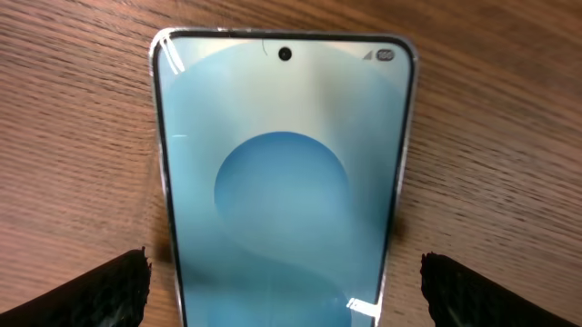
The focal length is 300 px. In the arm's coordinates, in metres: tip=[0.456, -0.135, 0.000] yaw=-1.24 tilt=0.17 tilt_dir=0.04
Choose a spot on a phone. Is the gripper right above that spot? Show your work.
Phone: at (284, 105)
Going straight down, the gripper lands at: (288, 262)
Gap right in the image ≈ -0.001 m
Gap up in the image ≈ 0.051 m
Image right, in the arm's axes = (cos(yaw), sin(yaw)) = (cos(-1.24), sin(-1.24)) = (0.325, -0.946)
Image up, in the arm's axes = (-sin(yaw), cos(yaw)) = (0.946, 0.325)
Move = gap right × image right + gap up × image up = -0.001 × (0.325, -0.946) + 0.051 × (0.946, 0.325) = (0.048, 0.018) m
Goal = tip + move = (0.456, -0.135) + (0.048, 0.018) = (0.504, -0.117) m
Distance to move = √(0.048² + 0.018²) = 0.051 m
Lined up (within 0.02 m)? 0.051 ≥ 0.02, so no
